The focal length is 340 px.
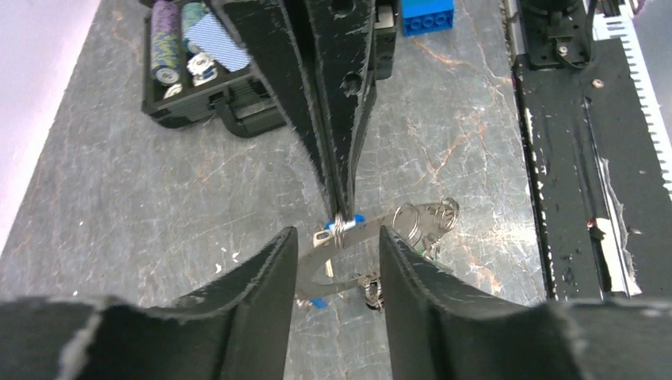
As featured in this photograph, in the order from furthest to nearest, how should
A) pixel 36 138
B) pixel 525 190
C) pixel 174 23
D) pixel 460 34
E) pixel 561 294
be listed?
pixel 36 138, pixel 174 23, pixel 460 34, pixel 525 190, pixel 561 294

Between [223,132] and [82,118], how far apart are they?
0.268 m

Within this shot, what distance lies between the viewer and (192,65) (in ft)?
1.502

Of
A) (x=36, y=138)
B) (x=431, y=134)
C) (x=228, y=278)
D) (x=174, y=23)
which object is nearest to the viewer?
(x=228, y=278)

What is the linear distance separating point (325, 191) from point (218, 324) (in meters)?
0.118

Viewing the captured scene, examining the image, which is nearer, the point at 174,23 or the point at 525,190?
the point at 525,190

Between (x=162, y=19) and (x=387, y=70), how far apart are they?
1.466 ft

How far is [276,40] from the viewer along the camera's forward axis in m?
0.120

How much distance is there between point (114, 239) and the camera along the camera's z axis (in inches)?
17.81

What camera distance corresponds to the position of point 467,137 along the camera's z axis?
1.298 ft

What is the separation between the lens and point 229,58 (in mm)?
444

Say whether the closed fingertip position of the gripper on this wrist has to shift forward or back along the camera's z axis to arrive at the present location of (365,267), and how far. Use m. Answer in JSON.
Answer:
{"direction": "forward", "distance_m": 0.219}

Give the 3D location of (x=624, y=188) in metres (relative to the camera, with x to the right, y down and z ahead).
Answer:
(0.282, -0.003, 0.337)

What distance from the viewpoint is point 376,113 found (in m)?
0.433

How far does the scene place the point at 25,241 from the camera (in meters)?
0.484

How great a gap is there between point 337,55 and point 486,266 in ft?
0.958

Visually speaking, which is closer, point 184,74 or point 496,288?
point 496,288

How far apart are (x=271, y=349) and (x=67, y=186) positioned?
1.850 feet

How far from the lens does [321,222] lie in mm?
397

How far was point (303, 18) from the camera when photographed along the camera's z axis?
0.119 meters

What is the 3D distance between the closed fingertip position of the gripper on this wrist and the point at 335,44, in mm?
76

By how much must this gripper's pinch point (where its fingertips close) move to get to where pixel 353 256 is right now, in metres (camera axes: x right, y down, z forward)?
(0.016, 0.052, 0.226)

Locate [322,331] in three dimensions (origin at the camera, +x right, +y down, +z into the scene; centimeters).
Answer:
(-1.9, 14.6, 35.5)

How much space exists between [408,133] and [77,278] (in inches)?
18.31

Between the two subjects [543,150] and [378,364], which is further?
[543,150]

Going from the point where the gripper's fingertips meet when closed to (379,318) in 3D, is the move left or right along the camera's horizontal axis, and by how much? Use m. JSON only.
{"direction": "right", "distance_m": 0.040}

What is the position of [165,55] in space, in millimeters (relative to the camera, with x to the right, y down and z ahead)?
(-235, -181, 454)
